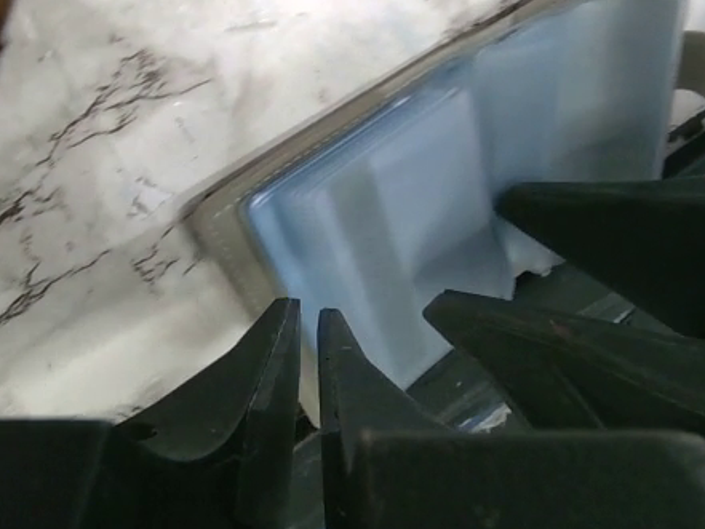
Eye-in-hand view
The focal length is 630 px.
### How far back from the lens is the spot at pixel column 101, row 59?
Approximately 12.3 cm.

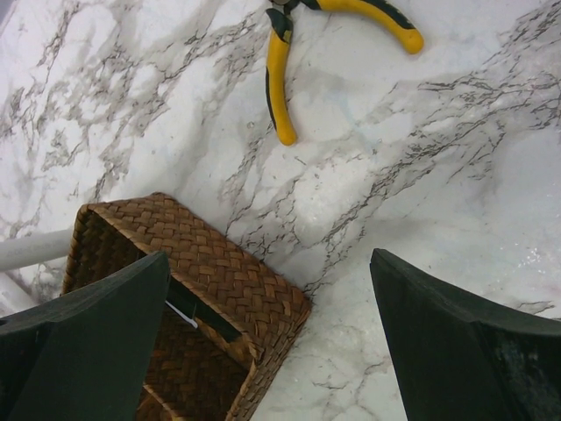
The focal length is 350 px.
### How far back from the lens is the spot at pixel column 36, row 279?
Approximately 48.0 cm.

